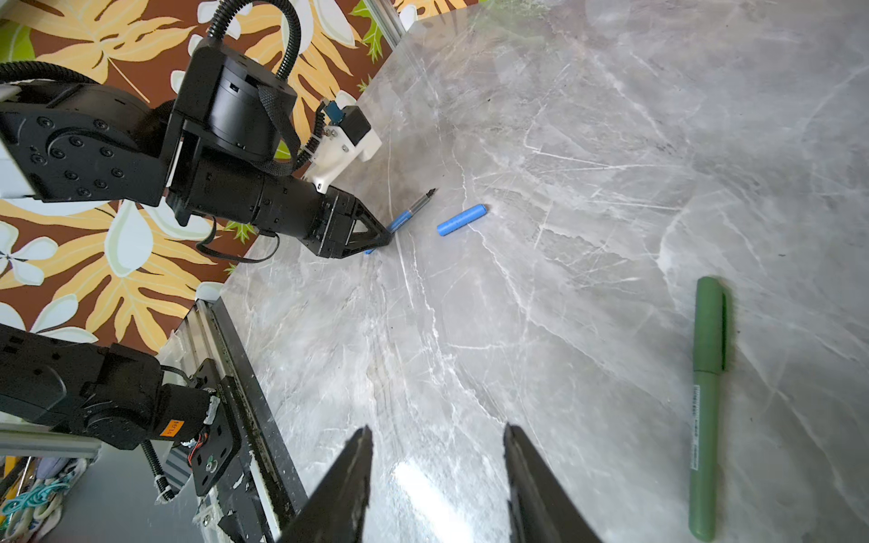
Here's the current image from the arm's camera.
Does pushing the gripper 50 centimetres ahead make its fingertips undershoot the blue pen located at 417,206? No.
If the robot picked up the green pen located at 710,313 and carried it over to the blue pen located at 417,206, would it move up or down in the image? Up.
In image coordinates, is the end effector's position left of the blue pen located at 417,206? No.
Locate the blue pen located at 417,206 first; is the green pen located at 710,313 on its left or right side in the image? Right.
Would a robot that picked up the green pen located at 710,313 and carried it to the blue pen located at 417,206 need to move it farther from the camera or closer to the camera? Farther.
